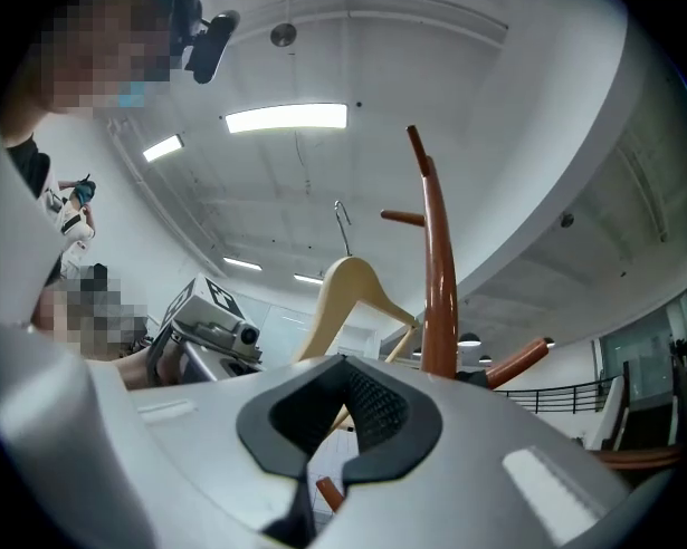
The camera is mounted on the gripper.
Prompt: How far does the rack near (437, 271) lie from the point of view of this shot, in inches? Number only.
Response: 6.2

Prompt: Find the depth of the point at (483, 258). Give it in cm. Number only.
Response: 107.6

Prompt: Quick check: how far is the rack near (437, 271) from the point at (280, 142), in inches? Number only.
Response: 116.1

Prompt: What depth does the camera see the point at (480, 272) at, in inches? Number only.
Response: 45.7

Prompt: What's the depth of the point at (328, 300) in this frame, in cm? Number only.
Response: 14.3

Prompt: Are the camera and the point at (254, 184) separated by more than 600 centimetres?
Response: No.

